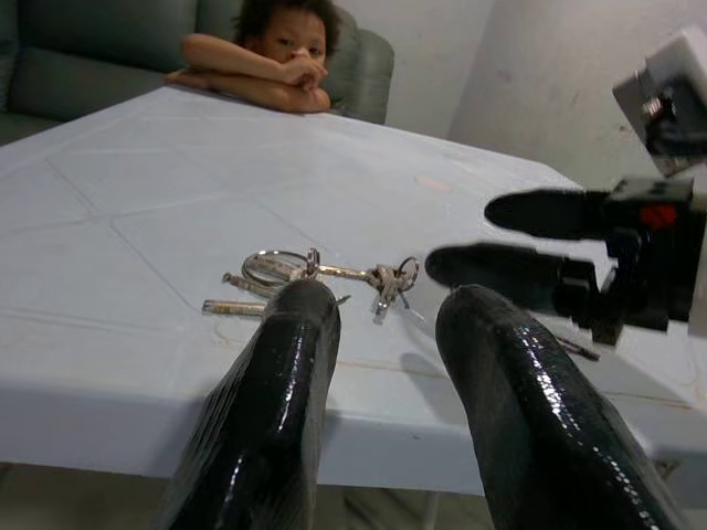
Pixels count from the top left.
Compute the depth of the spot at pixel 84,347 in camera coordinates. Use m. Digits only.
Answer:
0.170
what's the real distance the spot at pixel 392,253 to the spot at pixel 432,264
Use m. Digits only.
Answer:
0.081
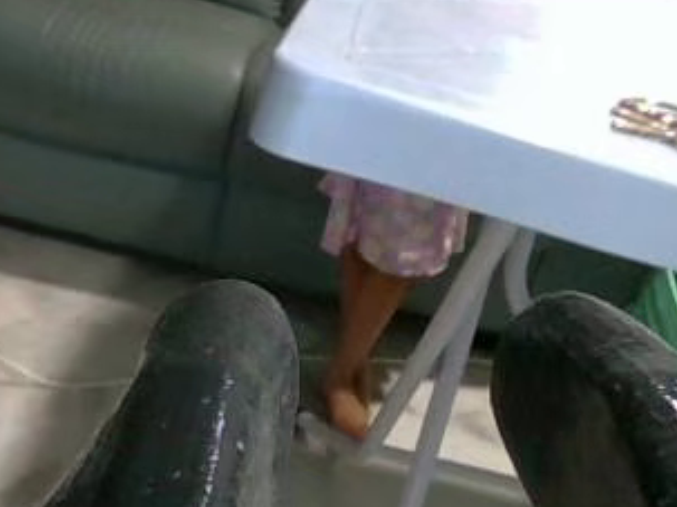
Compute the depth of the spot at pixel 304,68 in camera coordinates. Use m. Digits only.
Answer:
0.410
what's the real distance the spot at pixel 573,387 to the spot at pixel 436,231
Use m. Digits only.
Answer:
1.113
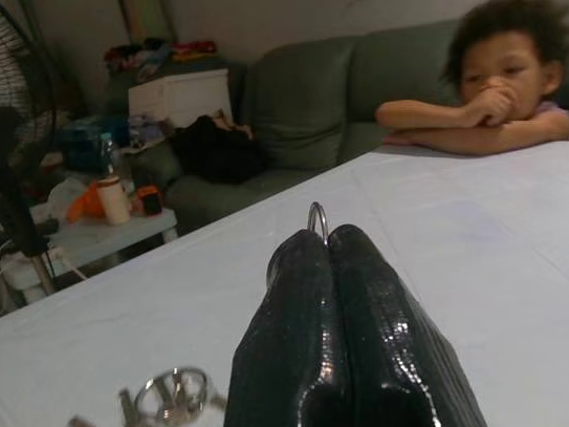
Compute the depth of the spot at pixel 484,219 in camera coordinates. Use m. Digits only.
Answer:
0.433
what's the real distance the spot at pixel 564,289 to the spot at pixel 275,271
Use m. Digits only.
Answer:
0.304
